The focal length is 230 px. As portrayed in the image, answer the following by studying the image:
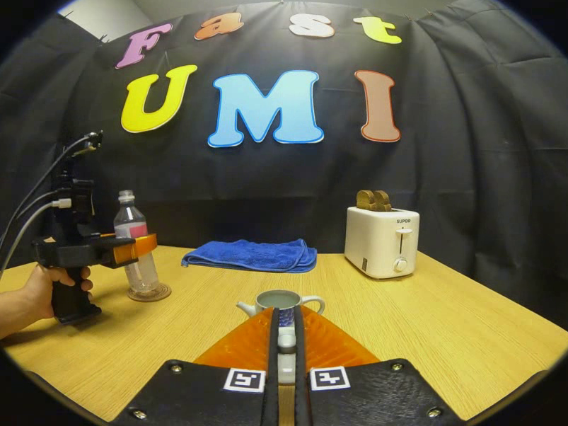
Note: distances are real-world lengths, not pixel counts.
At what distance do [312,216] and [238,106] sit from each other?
0.456m

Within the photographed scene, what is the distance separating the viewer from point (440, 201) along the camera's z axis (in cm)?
61.2

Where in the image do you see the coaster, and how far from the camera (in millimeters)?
(154, 296), 342 millimeters

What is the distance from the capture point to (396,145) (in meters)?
0.646

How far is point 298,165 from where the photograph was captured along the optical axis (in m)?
0.650

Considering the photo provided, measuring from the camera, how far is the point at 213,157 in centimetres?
65.0

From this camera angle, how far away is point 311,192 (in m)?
0.660

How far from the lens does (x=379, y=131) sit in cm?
64.1

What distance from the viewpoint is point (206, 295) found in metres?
0.385

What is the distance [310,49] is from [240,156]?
1.752 ft

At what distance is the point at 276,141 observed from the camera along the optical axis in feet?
2.107

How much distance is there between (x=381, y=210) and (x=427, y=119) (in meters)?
0.483

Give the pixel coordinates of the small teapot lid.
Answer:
[286, 339]

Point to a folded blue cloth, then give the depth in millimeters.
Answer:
[251,255], 557 millimeters

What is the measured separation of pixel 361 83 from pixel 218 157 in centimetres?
56.3

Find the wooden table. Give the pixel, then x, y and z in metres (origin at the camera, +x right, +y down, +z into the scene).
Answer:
(453, 333), at (0.245, 0.199, 0.208)

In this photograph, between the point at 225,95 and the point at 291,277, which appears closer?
the point at 291,277

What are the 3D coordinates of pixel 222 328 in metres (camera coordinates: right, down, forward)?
(-0.089, 0.191, 0.279)

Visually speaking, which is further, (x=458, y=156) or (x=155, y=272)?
(x=458, y=156)

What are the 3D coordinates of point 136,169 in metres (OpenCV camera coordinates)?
(-0.515, -0.172, 0.654)

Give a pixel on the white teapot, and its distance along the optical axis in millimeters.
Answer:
(283,299), 286 millimeters

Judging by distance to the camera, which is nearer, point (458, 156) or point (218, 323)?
point (218, 323)

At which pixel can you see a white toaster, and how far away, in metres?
(382, 241), 0.432 metres
